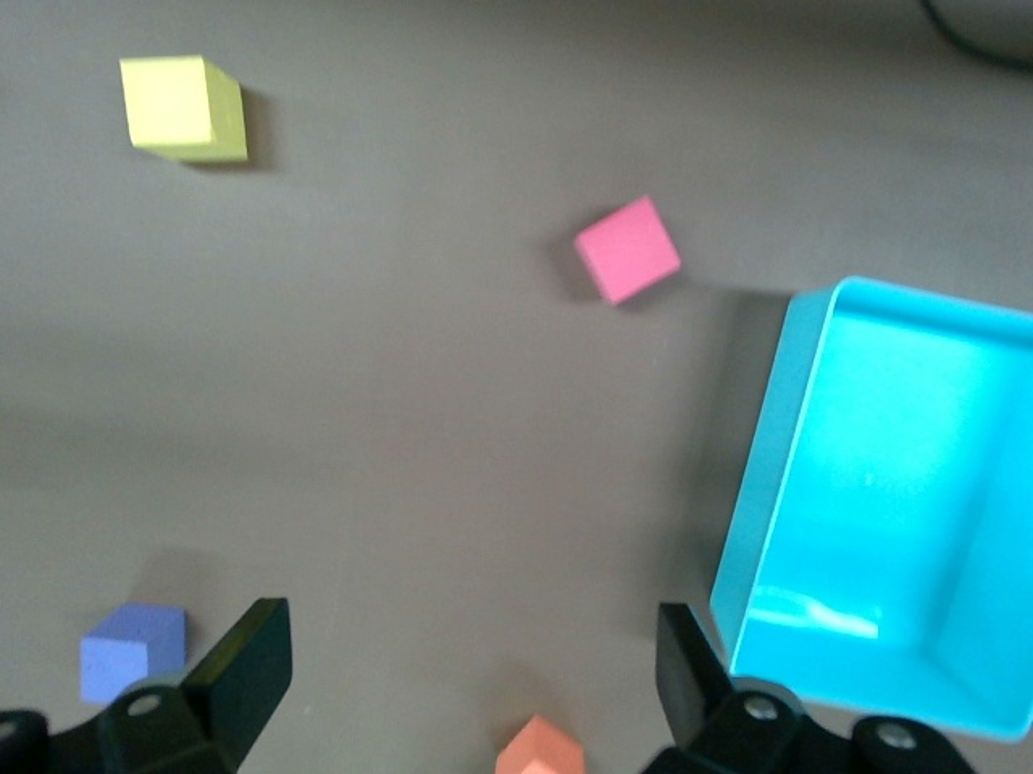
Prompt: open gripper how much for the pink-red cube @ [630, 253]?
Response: It measures about 6.6 cm.

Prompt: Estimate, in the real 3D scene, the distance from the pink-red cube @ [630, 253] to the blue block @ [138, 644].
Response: Best guess: 53.5 cm.

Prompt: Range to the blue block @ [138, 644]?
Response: Close to 54.1 cm.

